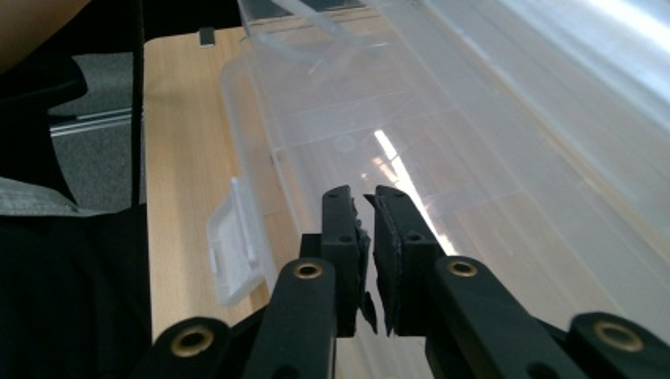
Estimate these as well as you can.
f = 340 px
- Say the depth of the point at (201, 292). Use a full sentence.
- The z-distance from the camera to the point at (201, 292) is 27 cm.
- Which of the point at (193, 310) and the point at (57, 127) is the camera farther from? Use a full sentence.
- Out of the point at (193, 310) and the point at (57, 127), the one further from the camera is the point at (57, 127).
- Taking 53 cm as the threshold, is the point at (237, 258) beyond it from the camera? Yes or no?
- no
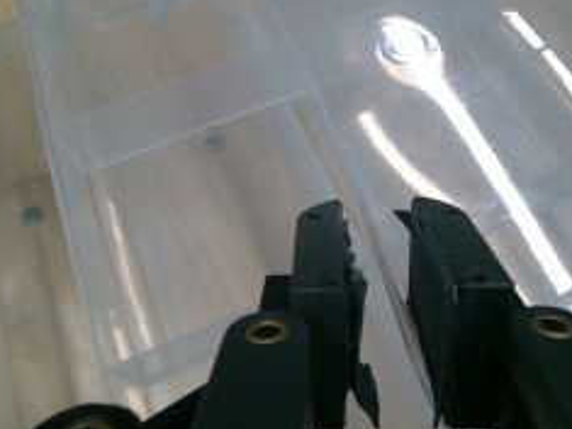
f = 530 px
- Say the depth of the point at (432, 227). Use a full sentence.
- The z-distance from the camera to the point at (432, 227) is 9 cm.
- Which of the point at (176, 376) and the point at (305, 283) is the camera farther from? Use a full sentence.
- Out of the point at (176, 376) and the point at (305, 283), the one further from the camera is the point at (176, 376).
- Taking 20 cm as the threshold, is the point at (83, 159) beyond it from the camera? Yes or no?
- yes
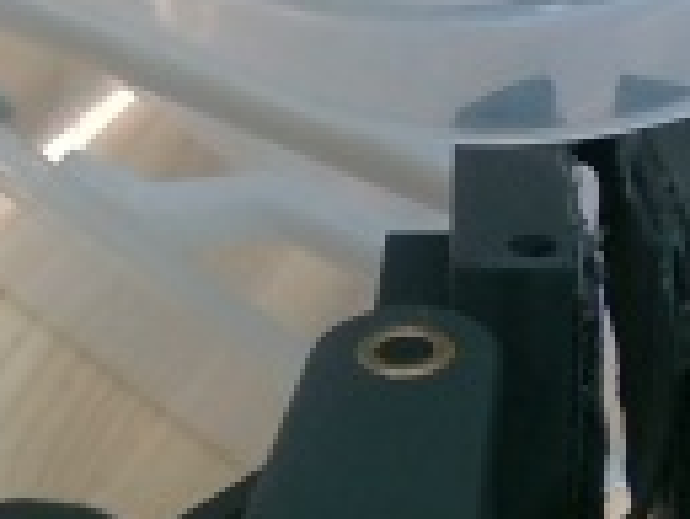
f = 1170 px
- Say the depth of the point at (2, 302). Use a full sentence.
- The z-distance from the camera to the point at (2, 302) is 26 cm.
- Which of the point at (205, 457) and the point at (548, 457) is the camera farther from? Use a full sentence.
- Out of the point at (205, 457) and the point at (548, 457), the one further from the camera is the point at (205, 457).
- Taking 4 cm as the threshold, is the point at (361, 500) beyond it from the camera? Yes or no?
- yes
